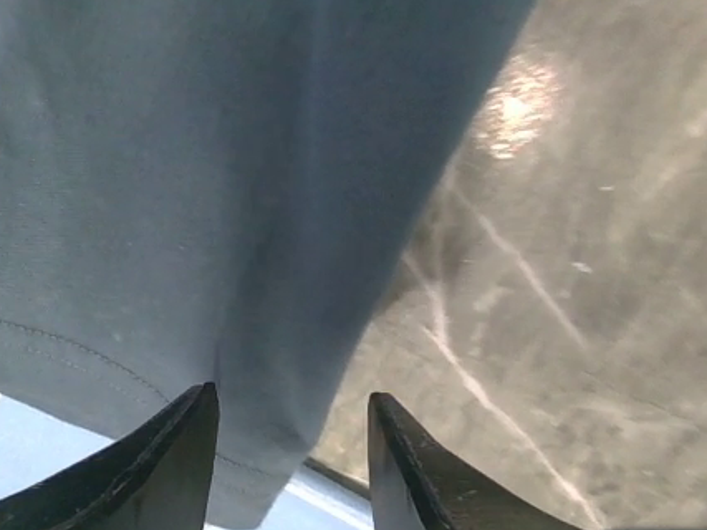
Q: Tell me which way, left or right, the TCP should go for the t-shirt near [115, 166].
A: left
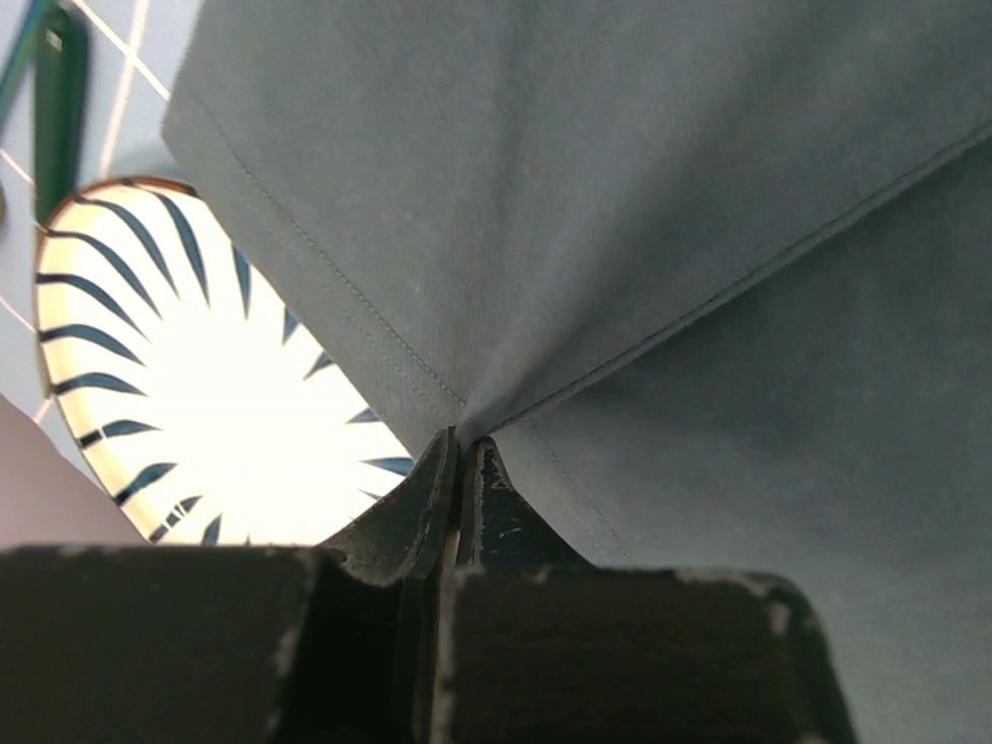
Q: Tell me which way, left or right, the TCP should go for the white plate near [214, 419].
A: left
